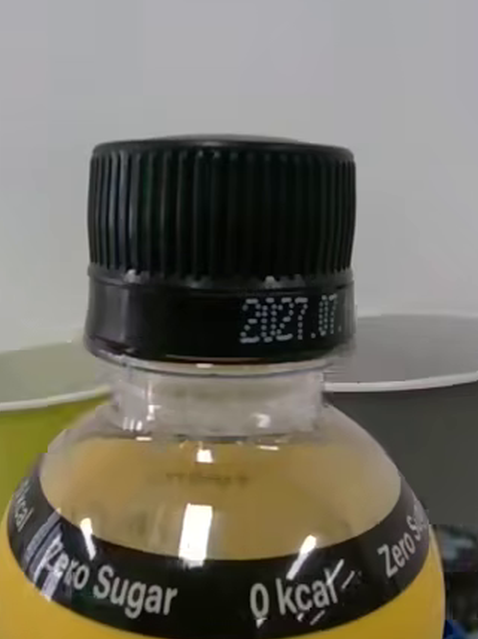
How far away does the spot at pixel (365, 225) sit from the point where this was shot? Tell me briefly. Roughly 465 mm.
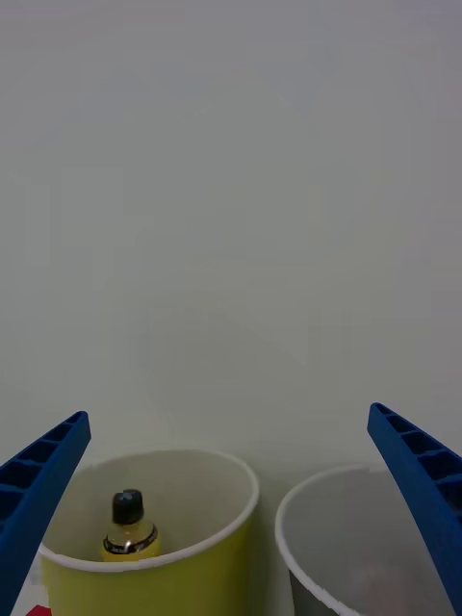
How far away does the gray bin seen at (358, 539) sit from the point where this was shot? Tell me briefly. Roughly 341 mm.
